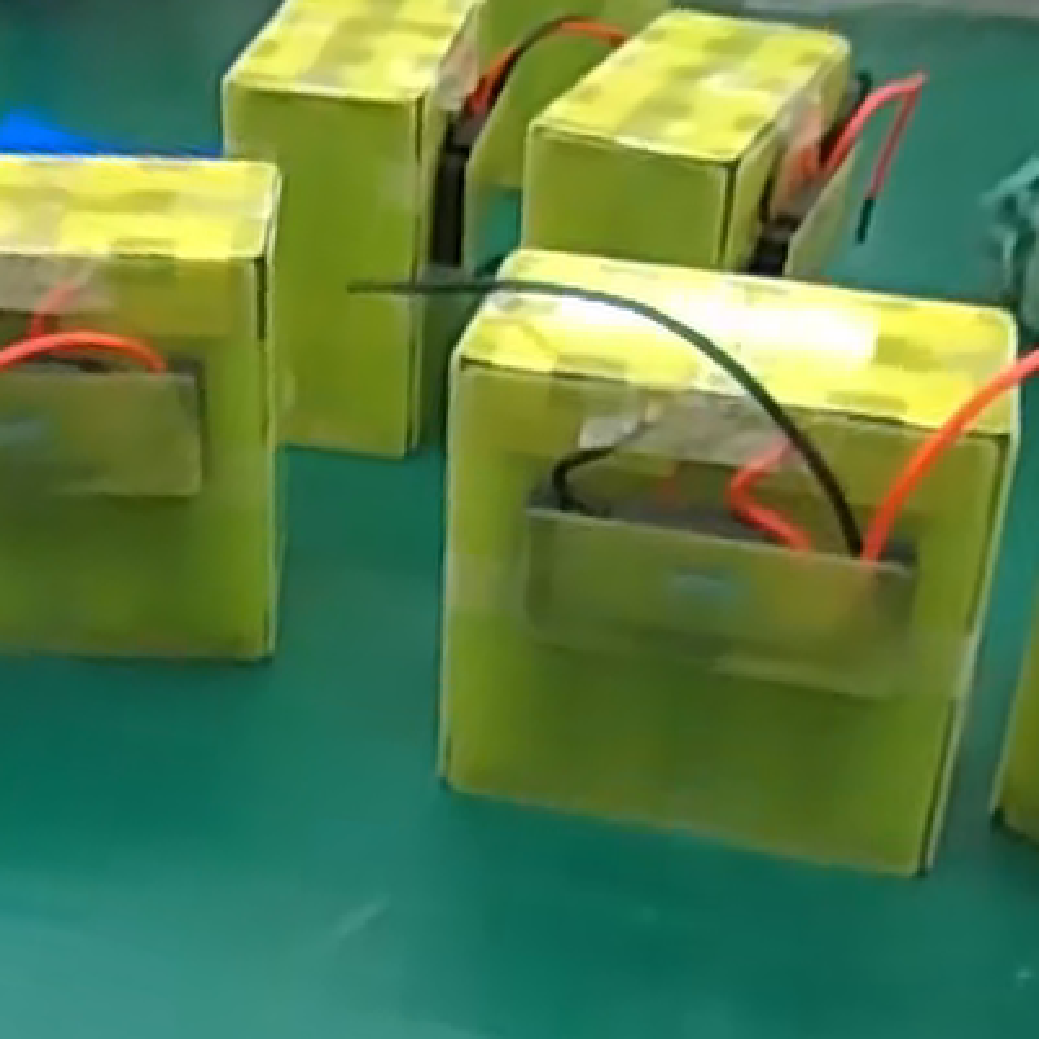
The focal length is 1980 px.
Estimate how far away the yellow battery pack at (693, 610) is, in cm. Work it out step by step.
Endpoints: (739, 274), (739, 847)
Actual size ≈ 16.1 cm
Size in the image = 847 - 274 = 573 px
Depth = focal length × actual size / size in the image = 1980 × 16.1 / 573 = 55.6 cm
